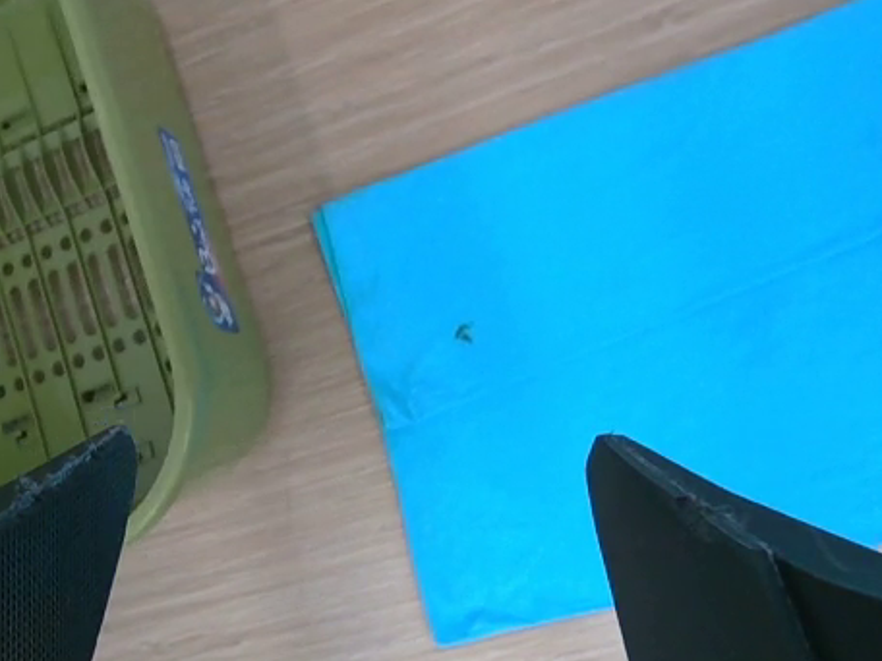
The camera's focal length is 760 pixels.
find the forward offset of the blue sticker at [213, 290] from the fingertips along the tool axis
That'd be 20.3 cm.
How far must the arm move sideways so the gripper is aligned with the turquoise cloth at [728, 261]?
20.0 cm right, roughly.
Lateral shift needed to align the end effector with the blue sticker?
8.6 cm left, more or less.
